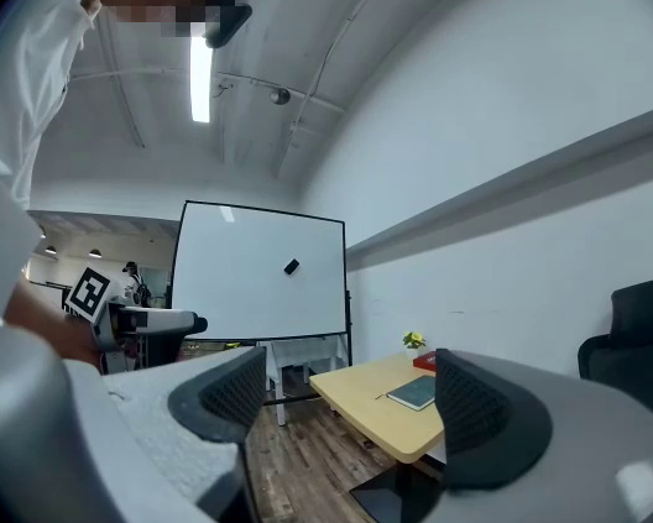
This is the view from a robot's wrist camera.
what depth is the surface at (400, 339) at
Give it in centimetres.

109 cm

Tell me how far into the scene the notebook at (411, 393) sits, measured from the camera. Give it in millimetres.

512 mm

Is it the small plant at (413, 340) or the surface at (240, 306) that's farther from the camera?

the surface at (240, 306)

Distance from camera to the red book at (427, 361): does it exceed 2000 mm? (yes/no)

no

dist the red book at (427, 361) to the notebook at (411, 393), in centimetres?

28 cm

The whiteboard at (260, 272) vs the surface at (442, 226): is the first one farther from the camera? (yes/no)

yes

